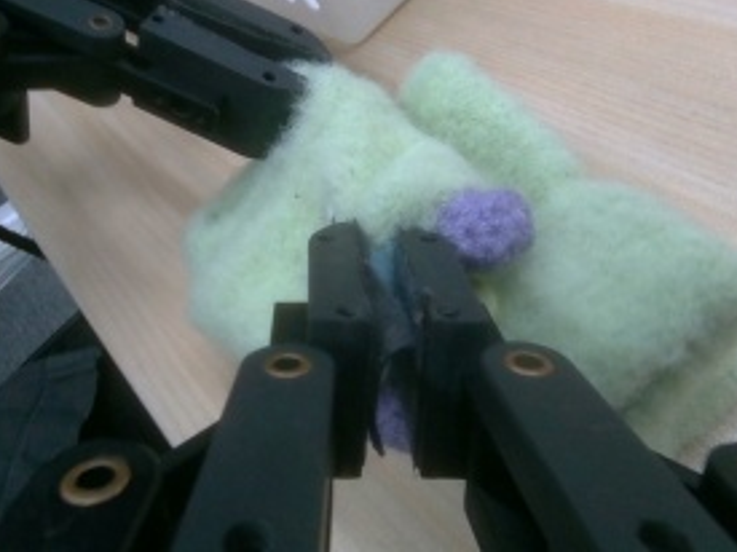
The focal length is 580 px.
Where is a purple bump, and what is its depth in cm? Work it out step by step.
Pixel: (486, 223)
Edge pixels: (435, 227), (531, 227)
Size in the image = 531 - 435 = 96 px
Physical size ≈ 1.6 cm
Depth = focal length * physical size / size in the image = 580 * 1.6 / 96 = 9.7 cm
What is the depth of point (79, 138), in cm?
27.3
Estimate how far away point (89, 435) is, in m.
0.280
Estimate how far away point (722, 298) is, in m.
0.101
